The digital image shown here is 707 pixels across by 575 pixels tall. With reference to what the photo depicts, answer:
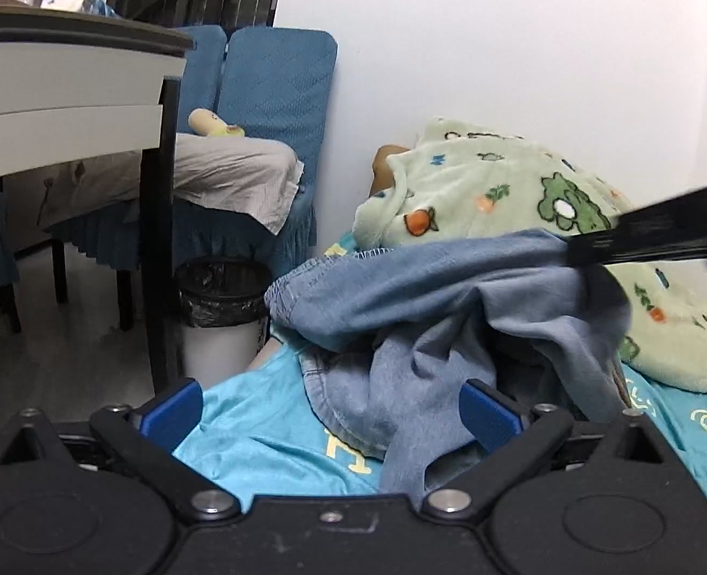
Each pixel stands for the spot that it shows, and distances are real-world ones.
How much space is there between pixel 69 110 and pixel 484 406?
20.16 inches

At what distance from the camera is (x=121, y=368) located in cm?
84.6

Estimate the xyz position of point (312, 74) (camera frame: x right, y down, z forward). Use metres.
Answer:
(-0.111, -0.613, 1.040)

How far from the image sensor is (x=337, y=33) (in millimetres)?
1046

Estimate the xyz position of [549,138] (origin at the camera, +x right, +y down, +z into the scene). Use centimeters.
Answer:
(58.9, -44.3, 104.2)

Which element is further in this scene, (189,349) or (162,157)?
(189,349)

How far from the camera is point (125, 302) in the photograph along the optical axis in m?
0.973

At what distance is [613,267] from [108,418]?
70.8 centimetres

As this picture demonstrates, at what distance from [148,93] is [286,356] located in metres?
0.433

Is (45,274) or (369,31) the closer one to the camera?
(369,31)

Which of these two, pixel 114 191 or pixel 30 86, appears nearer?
pixel 30 86

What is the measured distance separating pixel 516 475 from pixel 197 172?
82.7cm

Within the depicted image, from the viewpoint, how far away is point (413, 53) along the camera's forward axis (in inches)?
40.56

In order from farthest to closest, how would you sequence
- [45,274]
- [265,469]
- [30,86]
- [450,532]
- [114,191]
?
[45,274] → [114,191] → [30,86] → [265,469] → [450,532]

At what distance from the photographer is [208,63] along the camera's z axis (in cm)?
102.1

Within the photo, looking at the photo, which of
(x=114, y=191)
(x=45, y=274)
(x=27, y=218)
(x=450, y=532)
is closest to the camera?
(x=450, y=532)

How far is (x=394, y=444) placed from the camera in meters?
0.233

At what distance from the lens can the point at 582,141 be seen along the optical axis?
1.021 m

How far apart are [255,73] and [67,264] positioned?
975 millimetres

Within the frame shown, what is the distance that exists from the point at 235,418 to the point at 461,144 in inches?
29.25

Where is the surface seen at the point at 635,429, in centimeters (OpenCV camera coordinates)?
(7.1, 3.5, 7.8)

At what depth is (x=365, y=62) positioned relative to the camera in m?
1.065

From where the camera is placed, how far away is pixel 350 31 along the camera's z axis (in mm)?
1037
